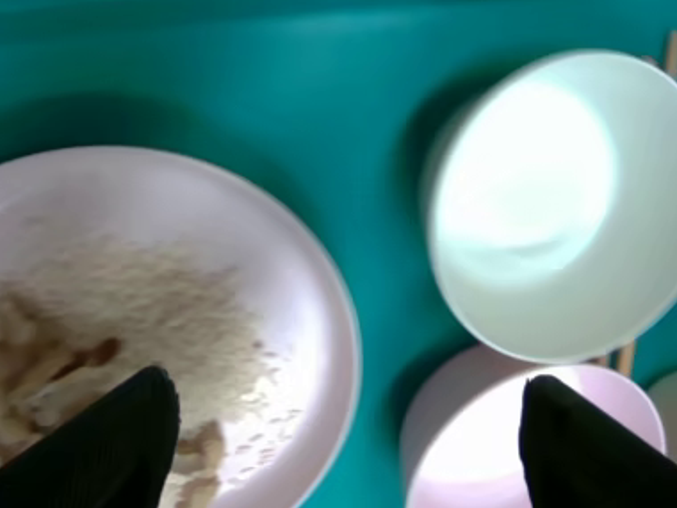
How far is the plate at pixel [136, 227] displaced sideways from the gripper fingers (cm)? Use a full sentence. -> With respect to the gripper tips, the lateral displacement of the plate is 8.0 cm to the left.
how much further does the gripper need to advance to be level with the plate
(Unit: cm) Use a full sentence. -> Ignoring sideways offset, the plate is ahead of the fingertips along the approach axis by 11.8 cm.
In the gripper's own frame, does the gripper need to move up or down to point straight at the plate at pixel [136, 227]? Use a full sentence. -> To aim directly at the plate at pixel [136, 227], the end effector must shift, in its own frame, down.
